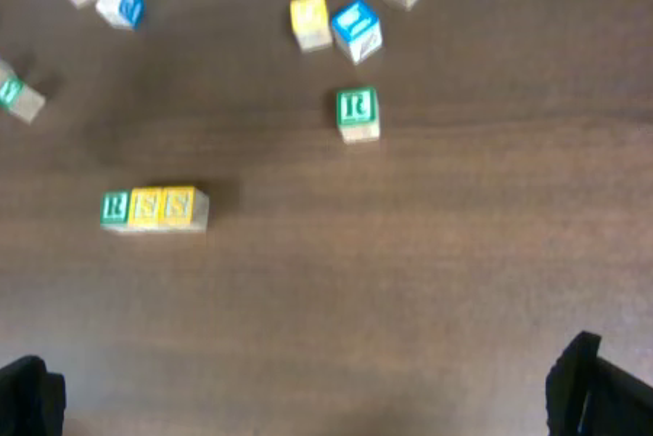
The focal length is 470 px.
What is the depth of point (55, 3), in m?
0.548
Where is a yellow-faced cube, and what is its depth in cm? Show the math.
Position in the image: (309, 6)
Opposite edges: (294, 25), (328, 19)
Span in the image = √((328 − 294)² + (25 − 19)²) = 35 px
Physical span ≈ 3.0 cm
Distance from the camera = focal length × physical span ÷ span in the image = 470 × 3.0 ÷ 35 = 40.3 cm
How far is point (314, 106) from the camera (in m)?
0.416
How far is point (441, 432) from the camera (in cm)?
32.4
